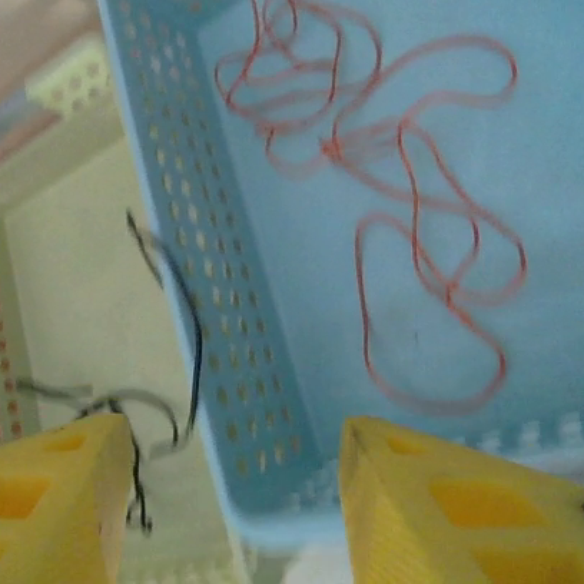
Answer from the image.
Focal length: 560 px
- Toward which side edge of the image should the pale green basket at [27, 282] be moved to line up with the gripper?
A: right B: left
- A
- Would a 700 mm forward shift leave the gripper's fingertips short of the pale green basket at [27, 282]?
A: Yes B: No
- B
